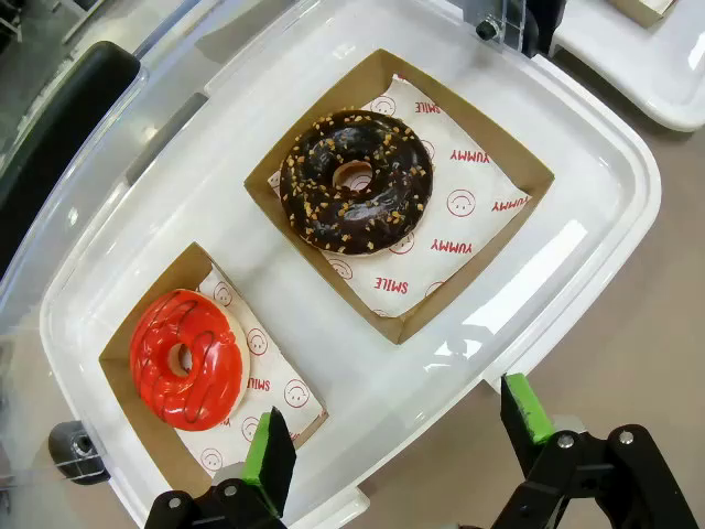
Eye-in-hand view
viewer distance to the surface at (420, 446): 23.1 centimetres
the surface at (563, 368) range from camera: 21.7 centimetres
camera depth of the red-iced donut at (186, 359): 24.8 centimetres
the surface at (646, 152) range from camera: 19.6 centimetres
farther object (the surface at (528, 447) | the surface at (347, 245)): the surface at (347, 245)
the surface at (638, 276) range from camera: 21.2 centimetres
